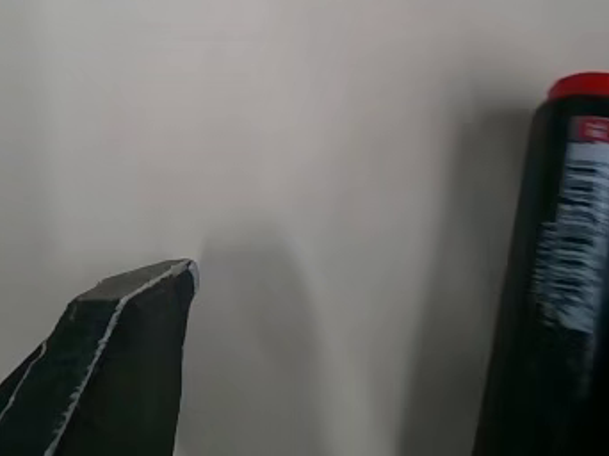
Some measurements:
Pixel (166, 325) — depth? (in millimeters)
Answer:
Close to 91 millimeters.
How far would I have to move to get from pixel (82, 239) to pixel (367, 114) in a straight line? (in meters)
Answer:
About 0.052 meters.
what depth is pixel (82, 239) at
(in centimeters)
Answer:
It's 12.0 centimeters away.
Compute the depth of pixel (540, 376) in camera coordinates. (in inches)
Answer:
Pixel (540, 376) sits about 3.3 inches away.
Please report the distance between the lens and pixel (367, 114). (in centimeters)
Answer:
Looks like 11.9 centimeters.
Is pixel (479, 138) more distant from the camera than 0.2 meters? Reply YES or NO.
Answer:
NO
